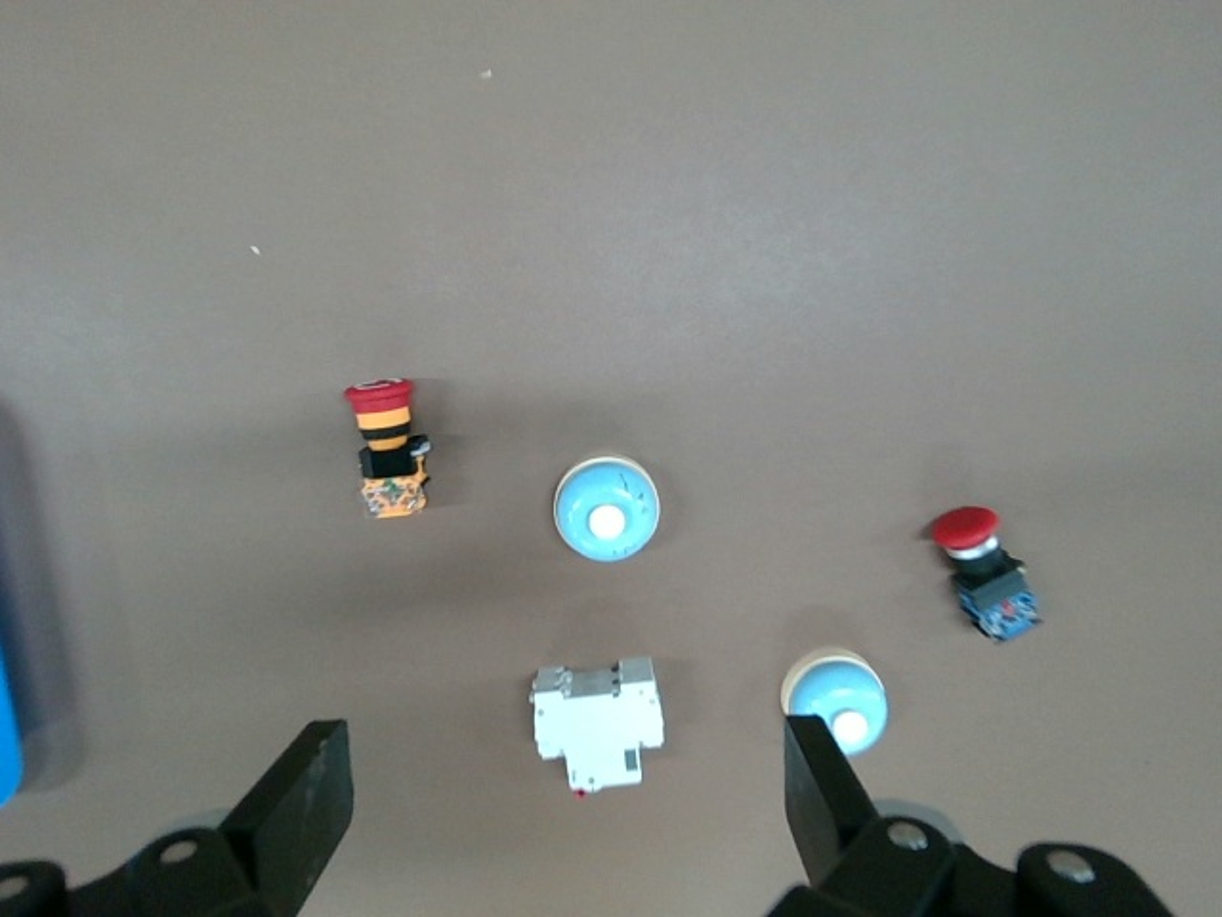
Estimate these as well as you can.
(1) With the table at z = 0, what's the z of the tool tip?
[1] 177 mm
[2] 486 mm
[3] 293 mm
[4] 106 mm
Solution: [3] 293 mm
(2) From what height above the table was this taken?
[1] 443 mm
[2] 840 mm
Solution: [1] 443 mm
